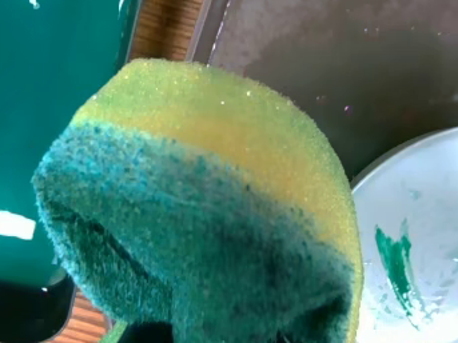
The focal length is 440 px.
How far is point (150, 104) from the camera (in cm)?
7.8
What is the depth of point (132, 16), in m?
0.207
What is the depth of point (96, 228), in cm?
8.1
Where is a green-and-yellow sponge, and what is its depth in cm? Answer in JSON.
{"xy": [191, 183], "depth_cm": 6.9}
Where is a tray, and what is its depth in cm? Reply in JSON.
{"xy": [425, 16], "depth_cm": 22.1}
